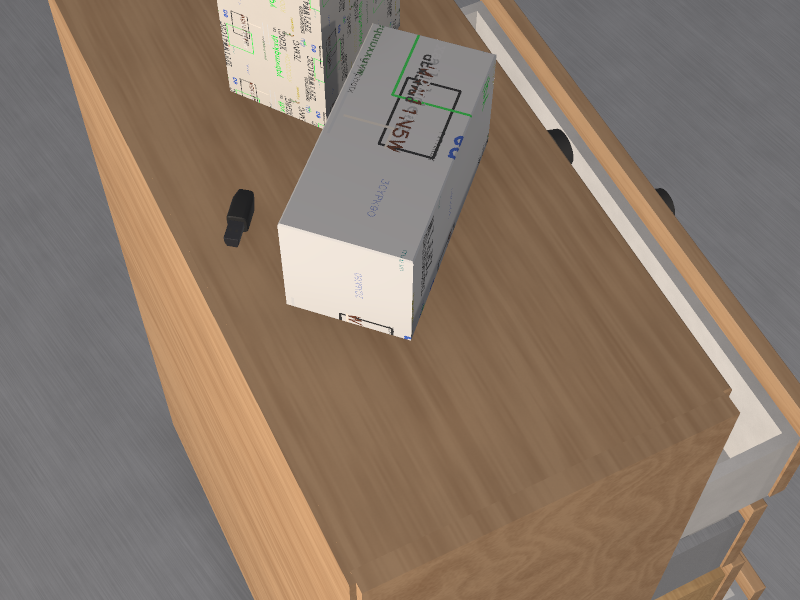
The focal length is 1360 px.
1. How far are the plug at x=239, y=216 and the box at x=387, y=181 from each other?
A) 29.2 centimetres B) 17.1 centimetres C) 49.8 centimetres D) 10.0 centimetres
D
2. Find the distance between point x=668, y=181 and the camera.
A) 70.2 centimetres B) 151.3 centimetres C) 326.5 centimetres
B
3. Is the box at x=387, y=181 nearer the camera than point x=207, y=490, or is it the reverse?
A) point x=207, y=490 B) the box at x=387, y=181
B
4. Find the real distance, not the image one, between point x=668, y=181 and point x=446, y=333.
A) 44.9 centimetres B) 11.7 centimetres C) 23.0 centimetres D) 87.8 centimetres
D
